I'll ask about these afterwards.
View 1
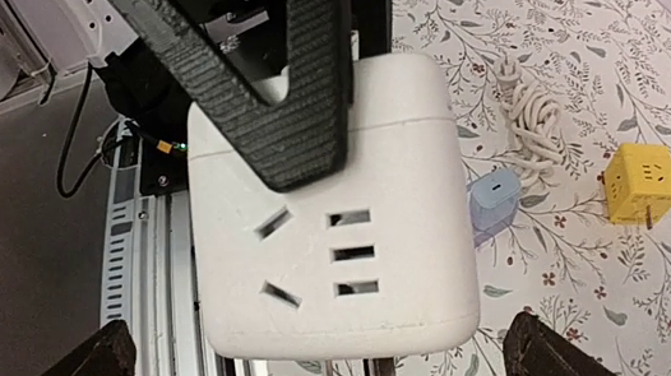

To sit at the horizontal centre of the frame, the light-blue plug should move left.
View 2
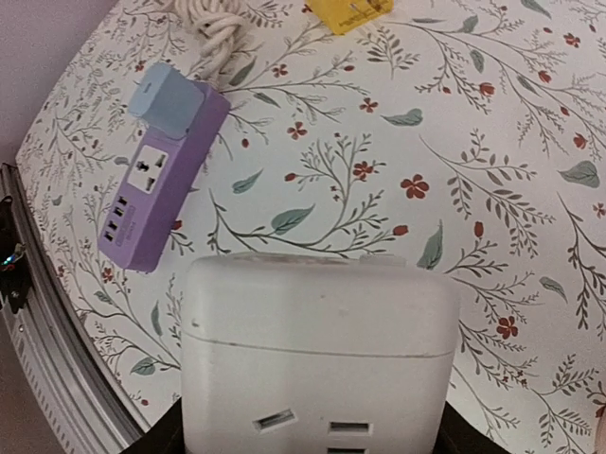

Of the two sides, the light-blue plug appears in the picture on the left.
